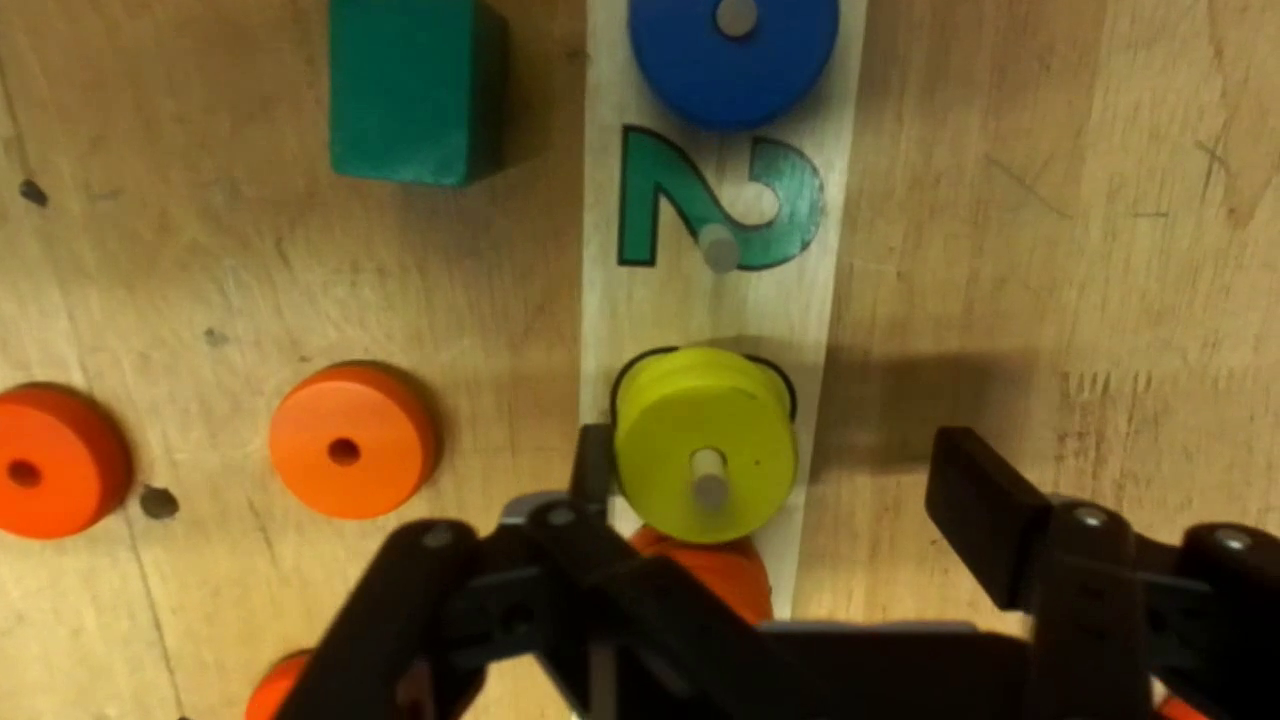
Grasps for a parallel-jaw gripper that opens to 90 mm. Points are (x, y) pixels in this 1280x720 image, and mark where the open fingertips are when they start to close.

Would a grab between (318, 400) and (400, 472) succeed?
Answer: No

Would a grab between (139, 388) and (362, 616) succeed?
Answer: No

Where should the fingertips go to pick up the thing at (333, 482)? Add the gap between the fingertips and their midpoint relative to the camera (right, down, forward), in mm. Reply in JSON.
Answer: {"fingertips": [[253, 357], [458, 510]], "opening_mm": 59, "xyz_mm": [-67, 17, 175]}

